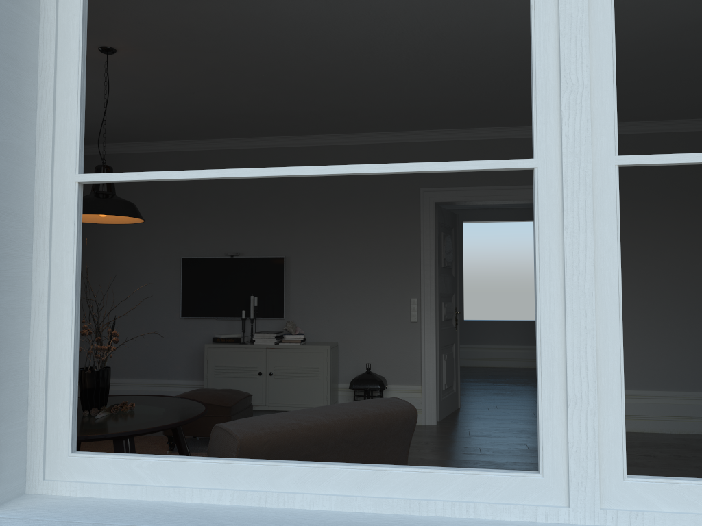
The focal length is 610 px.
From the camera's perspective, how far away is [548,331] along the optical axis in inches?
45.8

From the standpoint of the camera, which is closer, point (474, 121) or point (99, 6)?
point (99, 6)

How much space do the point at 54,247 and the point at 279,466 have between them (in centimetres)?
68

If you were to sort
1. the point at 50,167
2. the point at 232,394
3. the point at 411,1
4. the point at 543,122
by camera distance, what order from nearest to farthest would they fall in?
the point at 543,122 → the point at 50,167 → the point at 411,1 → the point at 232,394

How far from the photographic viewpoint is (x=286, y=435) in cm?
194

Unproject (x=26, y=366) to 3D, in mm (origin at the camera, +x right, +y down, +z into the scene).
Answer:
(-699, 232, 1309)

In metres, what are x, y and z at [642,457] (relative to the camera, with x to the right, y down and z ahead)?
(2.15, 1.46, 4.49)

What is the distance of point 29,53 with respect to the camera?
1.33 meters

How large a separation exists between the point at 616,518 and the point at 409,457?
3.51 metres

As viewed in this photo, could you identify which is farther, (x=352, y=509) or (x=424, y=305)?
(x=424, y=305)

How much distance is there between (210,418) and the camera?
4.48 m

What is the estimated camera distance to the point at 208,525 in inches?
44.2

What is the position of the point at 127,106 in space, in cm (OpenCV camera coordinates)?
(-183, -125, 497)

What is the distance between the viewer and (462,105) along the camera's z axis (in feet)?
16.3

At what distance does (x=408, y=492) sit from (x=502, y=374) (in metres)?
8.26

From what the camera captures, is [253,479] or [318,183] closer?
[253,479]

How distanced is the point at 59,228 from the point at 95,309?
17.3ft

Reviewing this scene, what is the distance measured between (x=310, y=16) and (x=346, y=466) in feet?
9.15

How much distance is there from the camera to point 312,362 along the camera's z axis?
5292 mm

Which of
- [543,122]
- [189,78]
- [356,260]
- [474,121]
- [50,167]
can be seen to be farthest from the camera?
[356,260]

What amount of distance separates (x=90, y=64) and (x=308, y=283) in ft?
8.91

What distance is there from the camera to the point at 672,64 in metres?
4.07

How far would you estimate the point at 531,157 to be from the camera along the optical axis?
5.61 metres
